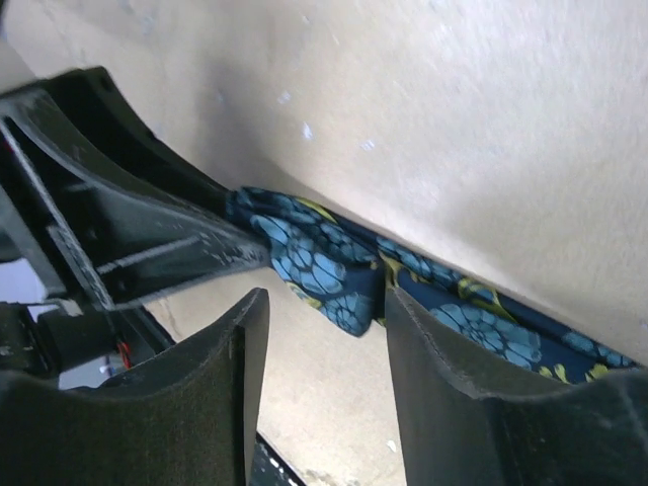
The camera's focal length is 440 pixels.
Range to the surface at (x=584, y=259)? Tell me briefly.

Approximately 13.8 cm.

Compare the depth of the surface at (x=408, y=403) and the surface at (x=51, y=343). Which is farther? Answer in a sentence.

The surface at (x=51, y=343), it's more distant.

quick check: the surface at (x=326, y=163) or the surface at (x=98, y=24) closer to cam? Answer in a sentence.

I'd say the surface at (x=326, y=163).

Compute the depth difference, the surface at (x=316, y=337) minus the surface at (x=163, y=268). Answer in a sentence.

It's 3.3 cm farther away.

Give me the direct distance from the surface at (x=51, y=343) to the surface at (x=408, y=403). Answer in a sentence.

I get 41.2 cm.

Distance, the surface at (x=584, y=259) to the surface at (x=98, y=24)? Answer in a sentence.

The distance is about 35.8 cm.

